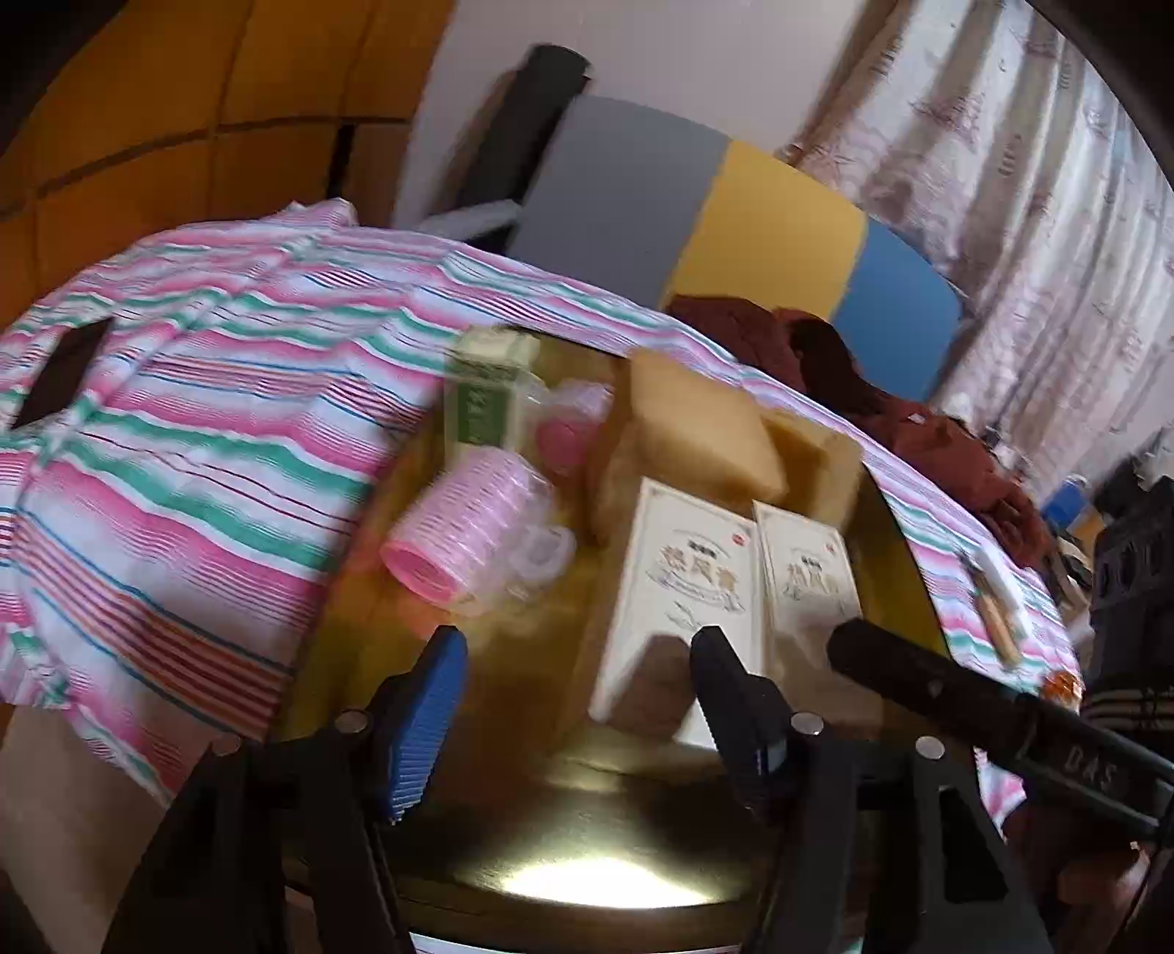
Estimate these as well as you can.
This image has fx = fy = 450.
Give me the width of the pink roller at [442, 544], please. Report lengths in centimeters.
3.5 centimeters or so.
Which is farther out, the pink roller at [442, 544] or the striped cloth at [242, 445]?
The striped cloth is further.
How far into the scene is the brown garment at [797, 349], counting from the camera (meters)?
I'd estimate 0.692 meters.
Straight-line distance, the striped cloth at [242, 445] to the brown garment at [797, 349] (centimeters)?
approx 79.9 centimeters
